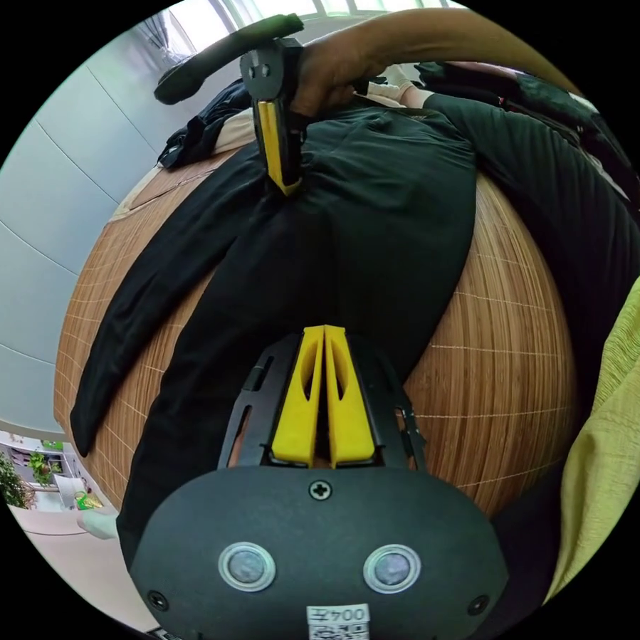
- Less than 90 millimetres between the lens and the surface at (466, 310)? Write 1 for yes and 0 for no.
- 0
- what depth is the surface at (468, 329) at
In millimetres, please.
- 199 millimetres
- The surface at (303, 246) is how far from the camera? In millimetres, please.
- 237 millimetres
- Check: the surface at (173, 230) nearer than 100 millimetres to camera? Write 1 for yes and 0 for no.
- 0
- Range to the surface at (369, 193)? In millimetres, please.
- 248 millimetres
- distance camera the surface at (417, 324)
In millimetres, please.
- 200 millimetres
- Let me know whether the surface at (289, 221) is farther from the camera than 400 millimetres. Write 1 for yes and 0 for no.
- 0
